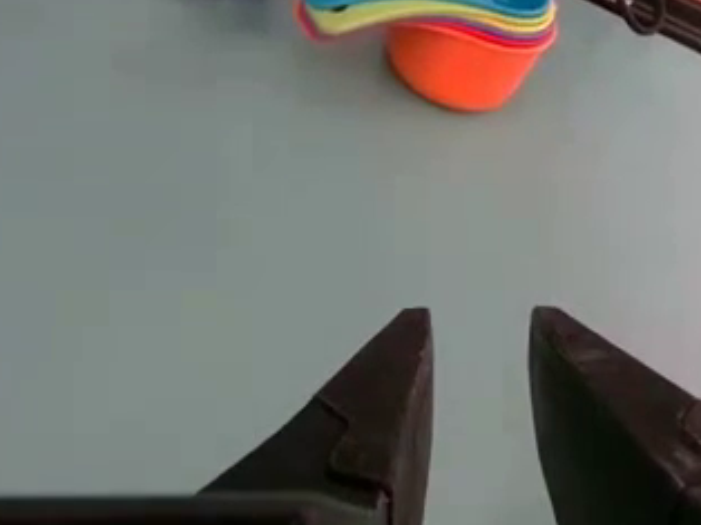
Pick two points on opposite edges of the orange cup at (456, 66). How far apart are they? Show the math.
Actual span ≈ 7.4 cm
Endpoints: (391, 66), (531, 68)
Span in pixels = sqrt((531 - 391)^2 + (68 - 66)^2) = 140 px
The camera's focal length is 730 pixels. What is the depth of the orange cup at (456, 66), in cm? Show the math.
Distance from the camera = focal length * actual span / span in pixels = 730 * 7.4 / 140 = 38.6 cm
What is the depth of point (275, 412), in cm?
25.8
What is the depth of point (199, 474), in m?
0.235
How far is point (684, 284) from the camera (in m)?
0.386
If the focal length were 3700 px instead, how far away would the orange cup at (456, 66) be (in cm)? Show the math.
Distance from the camera = focal length * actual span / span in pixels = 3700 * 7.4 / 140 = 195.6 cm
